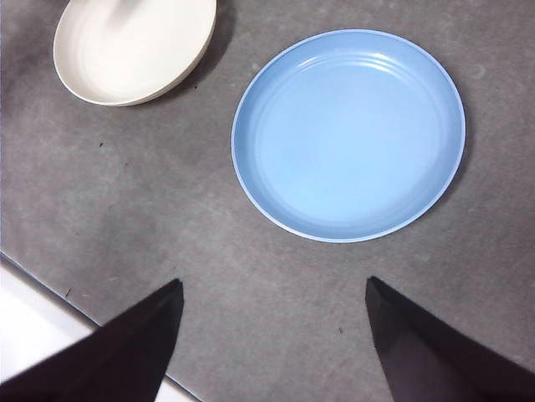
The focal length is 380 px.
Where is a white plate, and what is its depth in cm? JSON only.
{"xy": [134, 47], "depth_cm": 43.4}
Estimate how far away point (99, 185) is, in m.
0.400
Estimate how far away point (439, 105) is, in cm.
32.9
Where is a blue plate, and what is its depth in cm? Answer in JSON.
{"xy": [349, 134], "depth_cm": 34.9}
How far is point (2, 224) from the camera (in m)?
0.414
